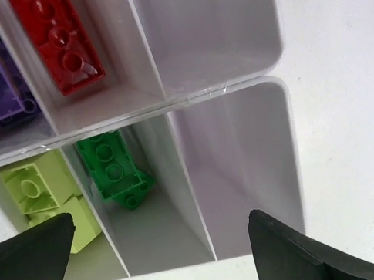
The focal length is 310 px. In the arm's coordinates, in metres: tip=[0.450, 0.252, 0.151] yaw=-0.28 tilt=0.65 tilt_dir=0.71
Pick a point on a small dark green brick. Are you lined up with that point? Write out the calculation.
Small dark green brick: pixel (112, 169)
Going straight down, the gripper lands at: (120, 171)
Gap right in the picture: about -0.005 m
Gap up in the picture: about 0.001 m
Picture right, in the arm's axes = (cos(yaw), sin(yaw)) = (cos(-0.28), sin(-0.28)) = (0.961, -0.276)
Picture up, in the arm's axes = (-sin(yaw), cos(yaw)) = (0.276, 0.961)
Move = gap right * picture right + gap up * picture up = -0.005 * (0.961, -0.276) + 0.001 * (0.276, 0.961) = (-0.005, 0.002) m
New position = tip + move = (0.450, 0.252) + (-0.005, 0.002) = (0.445, 0.254) m
Distance to move = sqrt((-0.005)^2 + 0.002^2) = 0.005 m
Lined up (within 0.02 m)? 0.005 < 0.02, so yes
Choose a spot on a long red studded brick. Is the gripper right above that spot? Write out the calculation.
Long red studded brick: pixel (63, 42)
Going straight down, the gripper lands at: (120, 171)
Gap right in the picture: about -0.029 m
Gap up in the picture: about 0.085 m
Picture right, in the arm's axes = (cos(yaw), sin(yaw)) = (cos(-0.28), sin(-0.28)) = (0.961, -0.276)
Picture up, in the arm's axes = (-sin(yaw), cos(yaw)) = (0.276, 0.961)
Move = gap right * picture right + gap up * picture up = -0.029 * (0.961, -0.276) + 0.085 * (0.276, 0.961) = (-0.004, 0.090) m
New position = tip + move = (0.450, 0.252) + (-0.004, 0.090) = (0.446, 0.342) m
Distance to move = sqrt((-0.004)^2 + 0.090^2) = 0.090 m
Lined up (within 0.02 m)? 0.090 >= 0.02, so no
